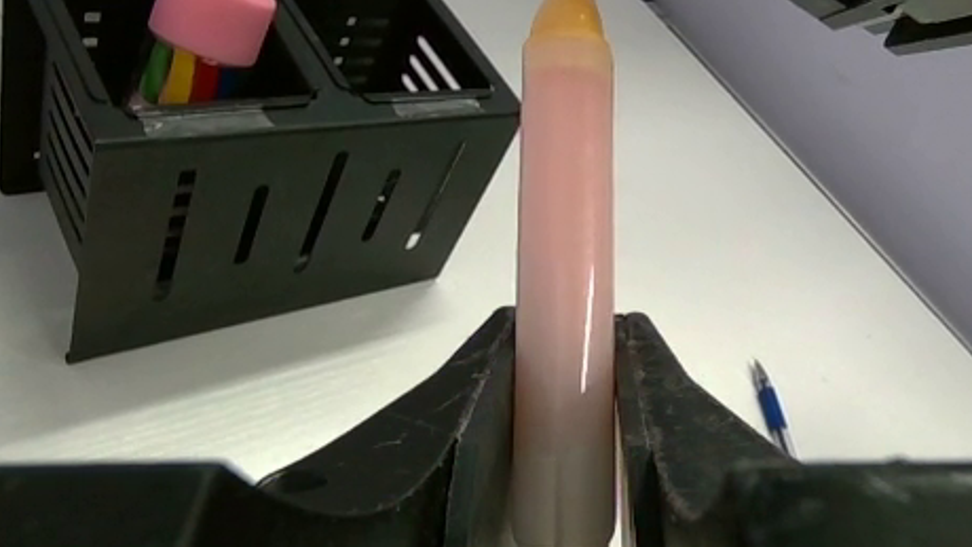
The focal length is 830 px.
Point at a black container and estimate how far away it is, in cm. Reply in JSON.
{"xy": [332, 182], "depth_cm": 35.4}
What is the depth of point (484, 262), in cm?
50.1
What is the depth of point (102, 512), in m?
0.03
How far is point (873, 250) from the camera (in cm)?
75.2
